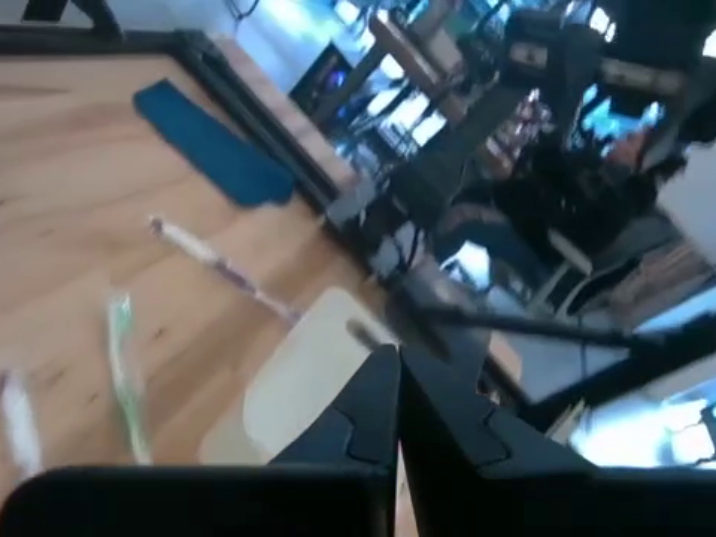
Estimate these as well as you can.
**Question:** What's the distance from my viewpoint to the spot at pixel column 682, row 412? Use cm. Digits only.
**Answer:** 418.4

**Question:** Range to the spot at pixel column 515, row 391? Use cm. Digits only.
**Answer:** 72.5

**Question:** The spot at pixel column 533, row 402 or the spot at pixel column 63, row 361: which one is nearer the camera?
**Answer:** spot at pixel column 63, row 361

**Question:** Under 20 cm from the camera, the spot at pixel column 701, row 46?
**Answer:** No

